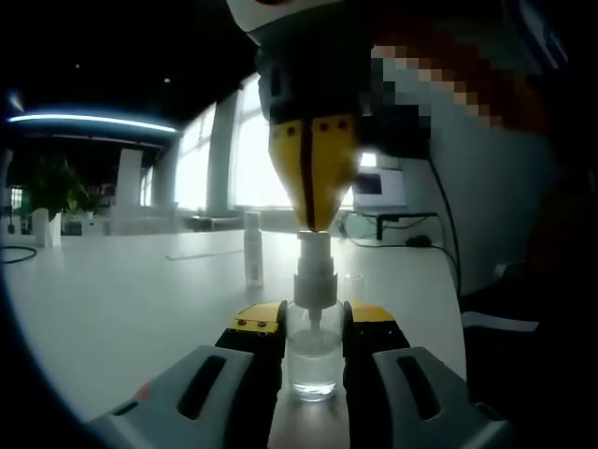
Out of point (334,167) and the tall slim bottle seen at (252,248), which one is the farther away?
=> tall slim bottle seen at (252,248)
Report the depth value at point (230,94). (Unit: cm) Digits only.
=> 251.6
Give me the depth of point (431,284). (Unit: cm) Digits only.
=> 28.7
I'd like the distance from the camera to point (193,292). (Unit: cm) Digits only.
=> 27.3
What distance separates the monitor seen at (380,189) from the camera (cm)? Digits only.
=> 98.8
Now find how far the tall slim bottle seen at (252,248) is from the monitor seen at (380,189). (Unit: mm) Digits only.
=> 874
